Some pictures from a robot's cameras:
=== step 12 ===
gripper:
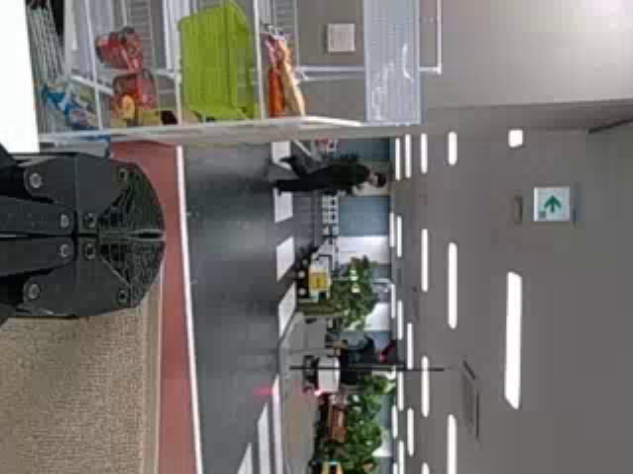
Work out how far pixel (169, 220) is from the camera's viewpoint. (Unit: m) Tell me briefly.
It's roughly 2.85 meters from the lens.

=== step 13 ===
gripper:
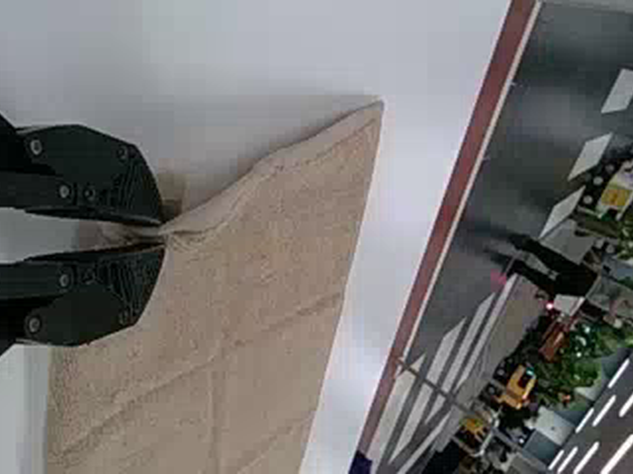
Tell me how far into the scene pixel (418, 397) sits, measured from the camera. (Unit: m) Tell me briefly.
4.93 meters from the camera.

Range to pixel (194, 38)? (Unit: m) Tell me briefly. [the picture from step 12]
Roughly 1.38 meters from the viewpoint.

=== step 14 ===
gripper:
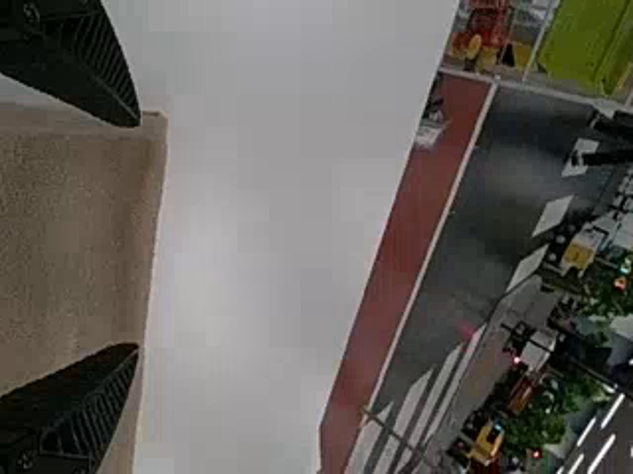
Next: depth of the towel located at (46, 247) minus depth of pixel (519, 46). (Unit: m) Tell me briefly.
-1.62 meters, approximately.

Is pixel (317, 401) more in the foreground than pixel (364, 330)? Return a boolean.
True

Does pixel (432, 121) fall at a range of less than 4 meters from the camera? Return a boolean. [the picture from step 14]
True

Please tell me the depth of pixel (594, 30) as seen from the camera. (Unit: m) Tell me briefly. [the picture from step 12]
I'd estimate 1.88 meters.

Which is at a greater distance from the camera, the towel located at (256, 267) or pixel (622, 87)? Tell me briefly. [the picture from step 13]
Looks like pixel (622, 87).

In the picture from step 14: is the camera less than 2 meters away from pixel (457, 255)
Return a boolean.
False

